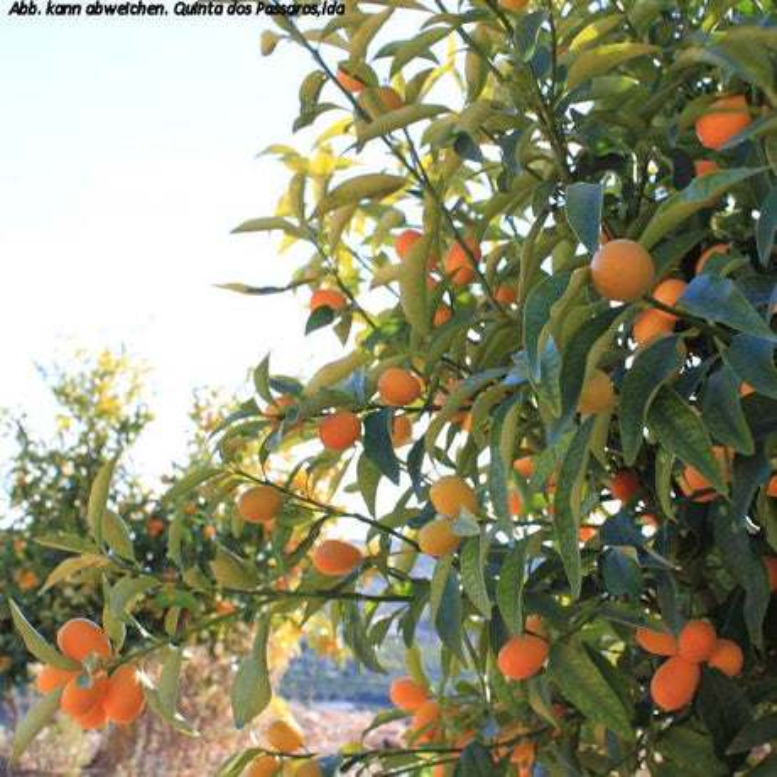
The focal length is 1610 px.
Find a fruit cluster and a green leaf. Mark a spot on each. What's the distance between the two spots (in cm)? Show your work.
Fruit cluster: pixel (92, 684), depth ≈ 87.6 cm
Green leaf: pixel (571, 504), depth ≈ 74.9 cm
Offset in the image plane ≈ 26.8 cm
Depth offset = 87.6 − 74.9 = 12.7 cm
Total distance = √(offset in the image plane² + depth offset²) = √(26.8² + 12.7²) = 29.7 cm
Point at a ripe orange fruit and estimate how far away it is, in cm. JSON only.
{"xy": [622, 271], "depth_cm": 71.4}
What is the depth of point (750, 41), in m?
0.835
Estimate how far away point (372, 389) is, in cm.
98.3
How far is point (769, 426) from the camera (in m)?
0.818
